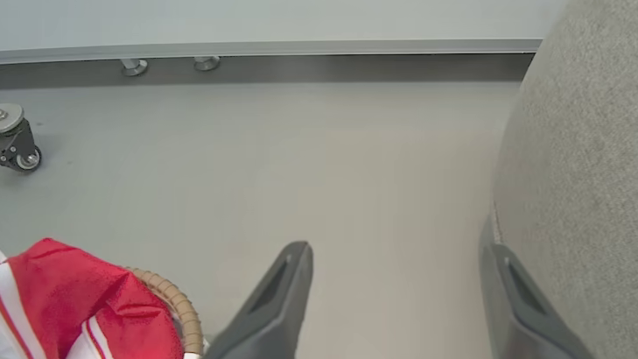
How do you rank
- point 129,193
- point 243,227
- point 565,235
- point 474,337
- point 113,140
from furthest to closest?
point 113,140 > point 129,193 > point 243,227 > point 474,337 > point 565,235

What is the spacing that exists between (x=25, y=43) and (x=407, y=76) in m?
0.511

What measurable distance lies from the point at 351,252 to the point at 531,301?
14.87 inches

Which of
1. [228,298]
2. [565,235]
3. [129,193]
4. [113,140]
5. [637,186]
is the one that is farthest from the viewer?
[113,140]

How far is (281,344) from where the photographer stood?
84 millimetres

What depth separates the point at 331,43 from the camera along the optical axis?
22.38 inches

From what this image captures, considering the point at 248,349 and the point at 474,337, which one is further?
the point at 474,337

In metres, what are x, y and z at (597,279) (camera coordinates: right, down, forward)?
(0.116, 0.041, 0.161)

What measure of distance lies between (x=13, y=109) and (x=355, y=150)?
1.353 ft

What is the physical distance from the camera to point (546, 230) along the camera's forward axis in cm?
21.6

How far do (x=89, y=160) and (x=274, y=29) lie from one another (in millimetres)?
293

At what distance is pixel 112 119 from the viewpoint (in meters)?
0.649

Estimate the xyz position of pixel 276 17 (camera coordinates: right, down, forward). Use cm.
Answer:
(-4.8, -19.5, 55.1)

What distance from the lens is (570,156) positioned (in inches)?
7.60

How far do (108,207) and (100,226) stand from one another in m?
0.026

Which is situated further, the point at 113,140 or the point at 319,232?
the point at 113,140

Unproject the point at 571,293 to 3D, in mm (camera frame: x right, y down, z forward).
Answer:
(117, 53, 181)

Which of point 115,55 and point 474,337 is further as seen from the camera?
point 115,55

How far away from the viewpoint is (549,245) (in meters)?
0.210

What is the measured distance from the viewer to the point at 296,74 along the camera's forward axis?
0.657 meters

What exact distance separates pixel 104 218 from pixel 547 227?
49.2cm

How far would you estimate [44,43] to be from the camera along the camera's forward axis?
623mm

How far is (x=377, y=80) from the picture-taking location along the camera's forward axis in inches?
24.63
